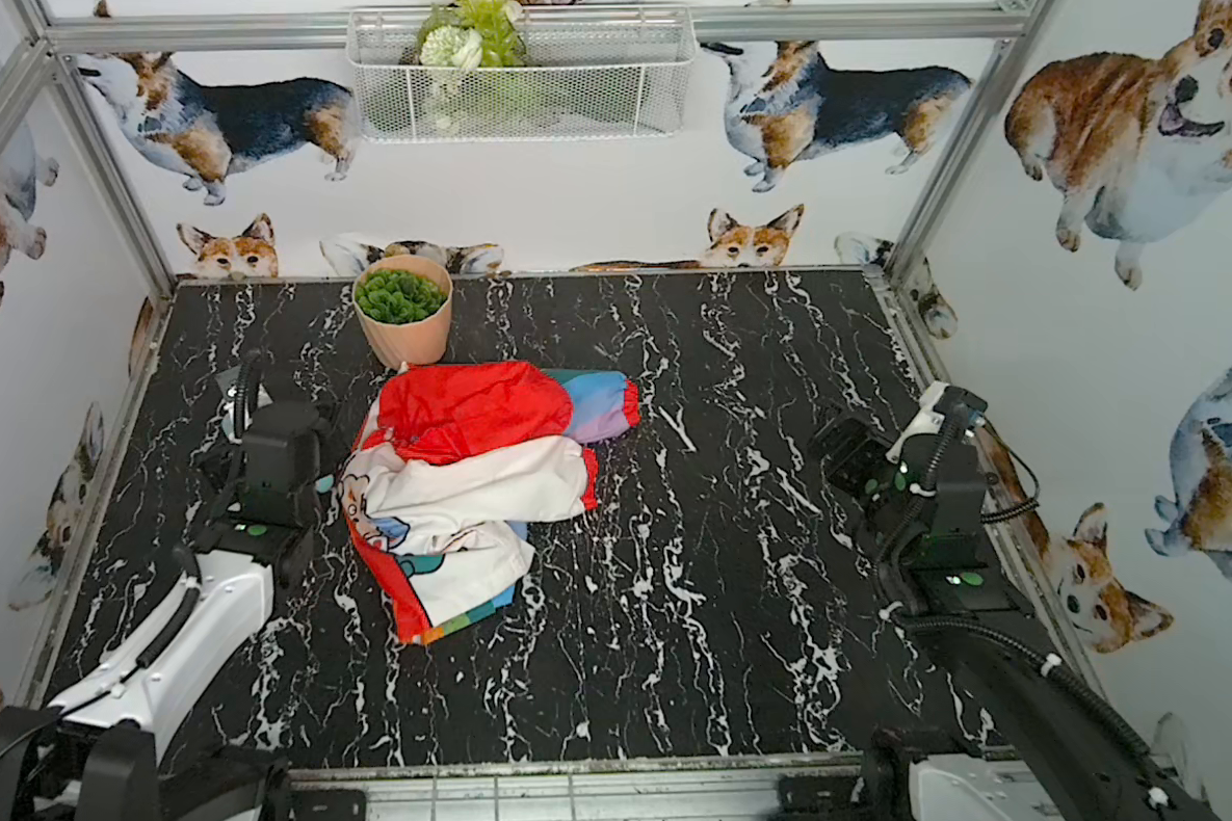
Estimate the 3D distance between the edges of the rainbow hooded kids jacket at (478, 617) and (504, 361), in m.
0.335
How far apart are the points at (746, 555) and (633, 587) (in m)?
0.148
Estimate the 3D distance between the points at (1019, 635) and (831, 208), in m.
0.785
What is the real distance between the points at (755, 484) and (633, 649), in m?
0.273
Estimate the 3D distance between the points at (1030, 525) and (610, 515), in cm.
54.7
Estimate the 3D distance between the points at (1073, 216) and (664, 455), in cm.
55.9
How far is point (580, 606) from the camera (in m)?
0.901
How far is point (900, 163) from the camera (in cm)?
113.9
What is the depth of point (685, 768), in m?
0.807
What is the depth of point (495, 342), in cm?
116.3
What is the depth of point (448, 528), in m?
0.899
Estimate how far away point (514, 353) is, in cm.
114.4
